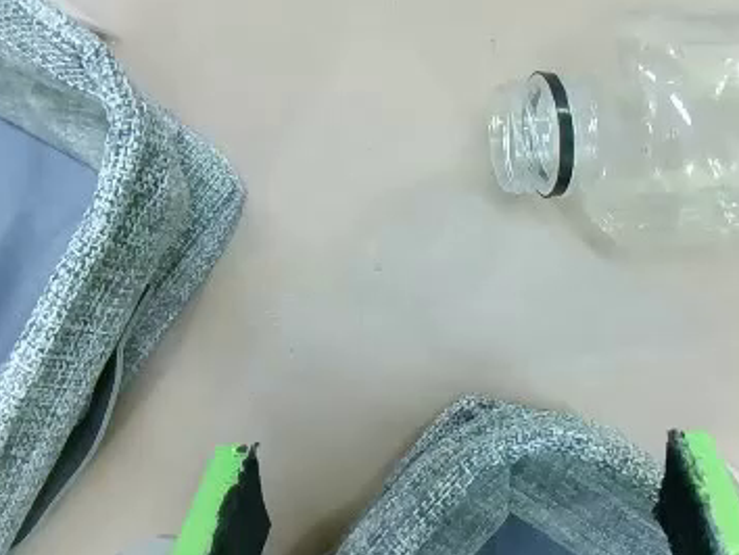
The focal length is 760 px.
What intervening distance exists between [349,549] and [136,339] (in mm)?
114

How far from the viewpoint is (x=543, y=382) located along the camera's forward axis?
0.266 meters

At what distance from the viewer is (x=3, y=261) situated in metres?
0.257

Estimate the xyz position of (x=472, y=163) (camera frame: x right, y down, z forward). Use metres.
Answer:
(0.038, -0.042, 0.273)

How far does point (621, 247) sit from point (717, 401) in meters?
0.073

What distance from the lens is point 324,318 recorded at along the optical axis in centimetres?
26.5

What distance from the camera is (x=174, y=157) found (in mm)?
192

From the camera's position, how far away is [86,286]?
0.163m

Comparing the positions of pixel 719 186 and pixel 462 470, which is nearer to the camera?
pixel 462 470

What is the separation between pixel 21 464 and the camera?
0.185m

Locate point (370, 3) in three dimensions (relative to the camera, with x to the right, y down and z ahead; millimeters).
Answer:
(-1, -106, 278)

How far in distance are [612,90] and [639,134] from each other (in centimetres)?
1.7

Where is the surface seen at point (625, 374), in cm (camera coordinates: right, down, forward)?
(9.5, 3.7, 26.8)

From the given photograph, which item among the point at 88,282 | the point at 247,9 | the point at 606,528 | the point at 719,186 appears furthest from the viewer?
the point at 247,9

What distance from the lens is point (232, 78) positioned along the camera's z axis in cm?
27.2

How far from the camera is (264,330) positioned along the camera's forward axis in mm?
263

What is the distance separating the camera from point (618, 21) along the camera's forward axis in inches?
11.09

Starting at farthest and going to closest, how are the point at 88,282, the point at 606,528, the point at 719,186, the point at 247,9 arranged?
the point at 247,9 > the point at 606,528 > the point at 719,186 > the point at 88,282

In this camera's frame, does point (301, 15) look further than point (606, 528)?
Yes

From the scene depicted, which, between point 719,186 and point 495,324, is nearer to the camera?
point 719,186

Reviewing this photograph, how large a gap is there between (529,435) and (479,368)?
87 mm

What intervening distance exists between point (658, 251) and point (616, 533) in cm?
10.8

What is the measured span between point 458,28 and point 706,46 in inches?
3.98
